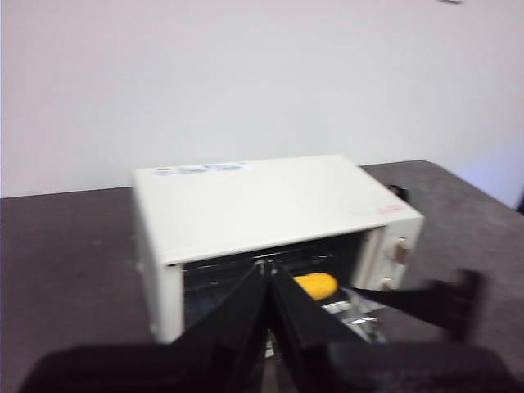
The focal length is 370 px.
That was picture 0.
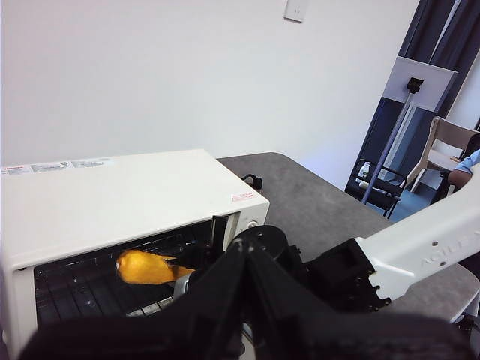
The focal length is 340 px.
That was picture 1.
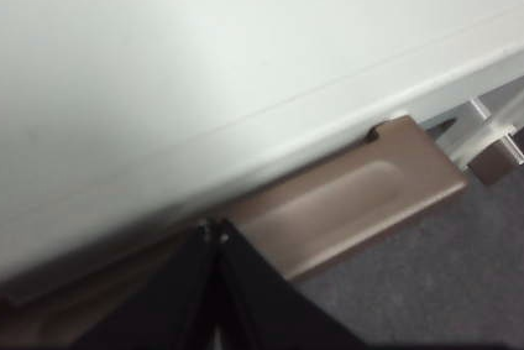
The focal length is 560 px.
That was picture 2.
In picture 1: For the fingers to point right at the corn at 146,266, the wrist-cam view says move down.
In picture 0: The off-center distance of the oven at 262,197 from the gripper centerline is 0.9 cm to the left.
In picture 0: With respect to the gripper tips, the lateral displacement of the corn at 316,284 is 6.7 cm to the right.
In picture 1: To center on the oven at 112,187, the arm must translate left.
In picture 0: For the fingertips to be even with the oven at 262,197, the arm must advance 37.0 cm.
